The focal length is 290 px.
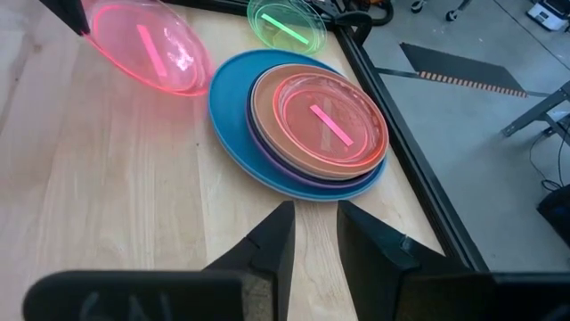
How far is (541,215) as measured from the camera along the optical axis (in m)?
1.884

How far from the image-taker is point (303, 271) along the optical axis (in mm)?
301

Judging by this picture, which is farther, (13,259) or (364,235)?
(13,259)

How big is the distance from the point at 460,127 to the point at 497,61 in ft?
5.410

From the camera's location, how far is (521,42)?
12.562 ft

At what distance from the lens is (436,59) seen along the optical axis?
9.037ft

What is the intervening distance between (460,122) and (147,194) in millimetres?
2486

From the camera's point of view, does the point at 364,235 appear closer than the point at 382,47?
Yes

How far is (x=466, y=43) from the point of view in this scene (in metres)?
3.225

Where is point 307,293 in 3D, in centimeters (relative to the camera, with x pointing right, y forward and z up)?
(2.1, 28.9, -13.3)

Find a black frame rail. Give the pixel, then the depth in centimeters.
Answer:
(401, 169), 43.4 centimeters

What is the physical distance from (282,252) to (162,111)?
0.340 metres

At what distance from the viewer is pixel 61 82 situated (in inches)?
13.25

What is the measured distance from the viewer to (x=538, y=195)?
1996 mm

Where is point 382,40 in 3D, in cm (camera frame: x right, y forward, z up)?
(89.2, 265.9, 112.6)

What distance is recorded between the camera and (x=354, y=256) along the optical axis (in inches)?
3.29

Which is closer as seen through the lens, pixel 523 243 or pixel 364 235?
pixel 364 235

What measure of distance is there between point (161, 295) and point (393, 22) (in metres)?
3.450
